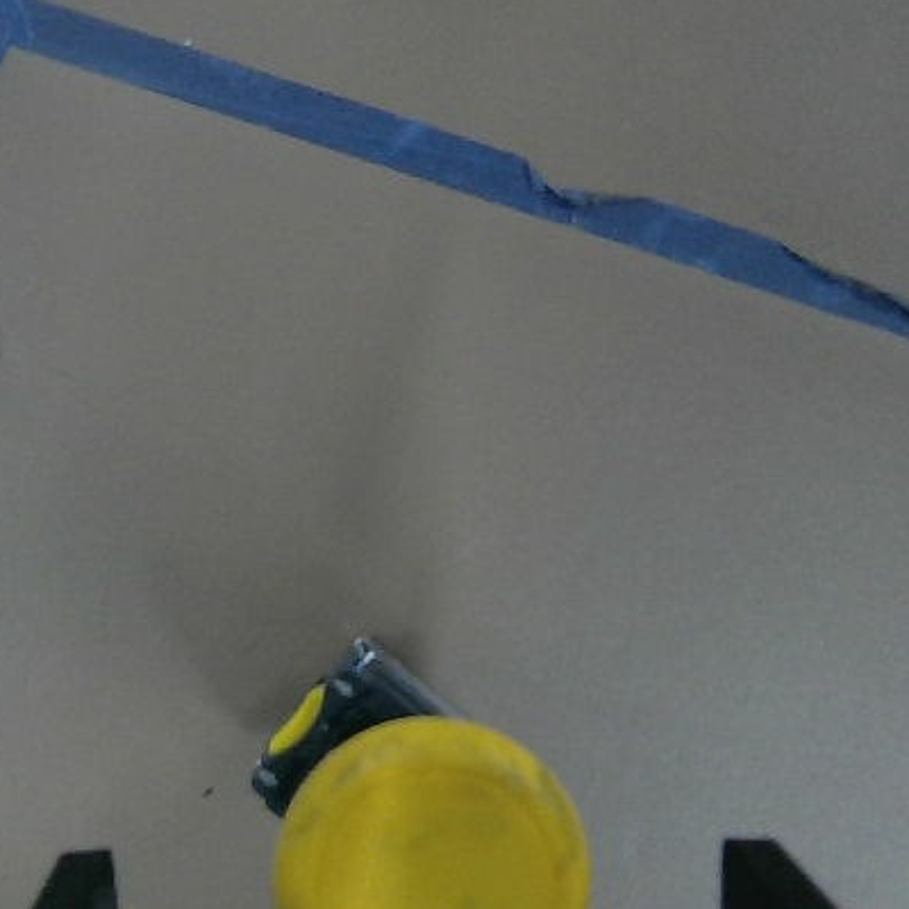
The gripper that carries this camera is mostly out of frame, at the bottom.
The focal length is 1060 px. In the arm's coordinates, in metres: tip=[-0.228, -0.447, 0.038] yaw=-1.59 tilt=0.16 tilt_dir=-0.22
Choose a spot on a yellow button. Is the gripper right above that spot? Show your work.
Yellow button: pixel (432, 869)
Where the gripper would land: (411, 875)
Error right in the picture ≈ -0.001 m
Error up in the picture ≈ 0.012 m
Picture right, in the arm's axes = (cos(yaw), sin(yaw)) = (cos(-1.59), sin(-1.59)) = (-0.019, -1.000)
Picture up, in the arm's axes = (-sin(yaw), cos(yaw)) = (1.000, -0.019)
Move = error right × picture right + error up × picture up = -0.001 × (-0.019, -1.000) + 0.012 × (1.000, -0.019) = (0.012, 0.001) m
Target = tip + move = (-0.228, -0.447) + (0.012, 0.001) = (-0.216, -0.446) m
Distance to move = √(0.012² + 0.001²) = 0.012 m
Lined up (within 0.02 m)? 0.012 < 0.02, so yes
